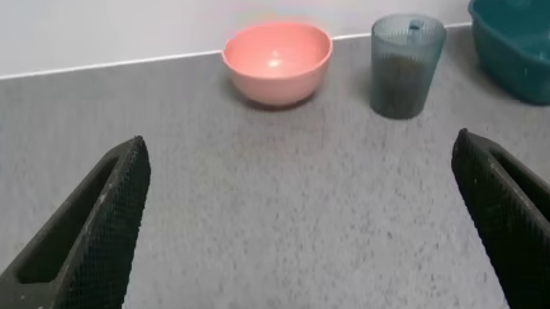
(1) Is the cup at pixel (407, 33) narrow enough for a parallel gripper with a 0.041 m stroke? Answer in JSON.
Solution: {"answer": false}
(2) What horizontal direction, left or right, takes the pale pink bowl at pixel (278, 52) to the cup at pixel (407, 33) in this picture? Answer in JSON.
Solution: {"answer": "right"}
